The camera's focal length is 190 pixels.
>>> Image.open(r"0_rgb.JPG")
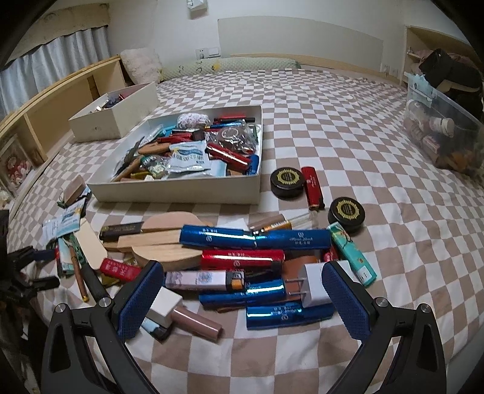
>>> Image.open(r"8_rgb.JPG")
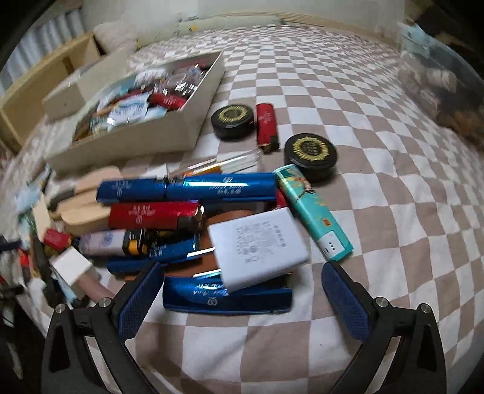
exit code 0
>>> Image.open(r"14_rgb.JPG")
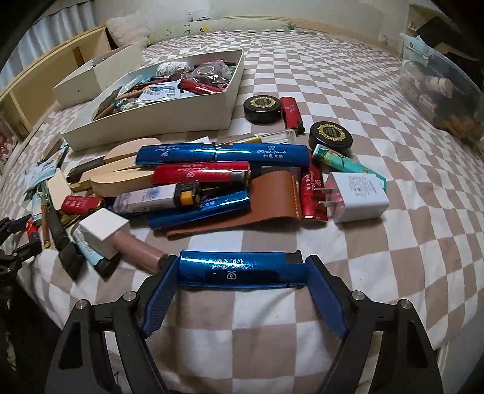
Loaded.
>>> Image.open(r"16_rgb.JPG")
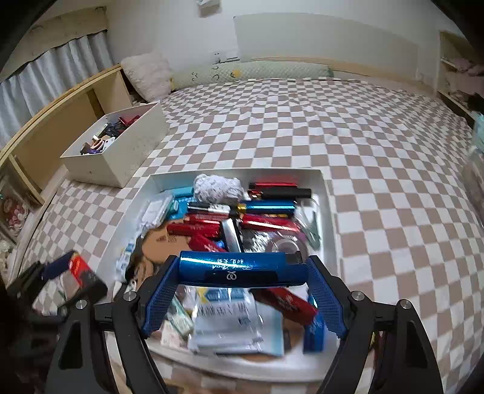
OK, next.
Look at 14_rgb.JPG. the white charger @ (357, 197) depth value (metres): 0.117
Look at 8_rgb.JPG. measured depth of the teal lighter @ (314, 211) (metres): 0.121
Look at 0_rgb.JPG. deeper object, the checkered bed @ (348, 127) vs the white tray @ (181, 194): checkered bed
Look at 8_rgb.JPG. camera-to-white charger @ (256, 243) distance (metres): 0.093
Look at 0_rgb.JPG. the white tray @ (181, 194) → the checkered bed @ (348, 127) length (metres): 0.420
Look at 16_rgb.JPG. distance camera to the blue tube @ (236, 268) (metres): 0.102
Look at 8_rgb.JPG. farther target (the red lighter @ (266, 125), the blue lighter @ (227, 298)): red lighter
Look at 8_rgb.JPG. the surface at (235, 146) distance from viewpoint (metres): 0.184
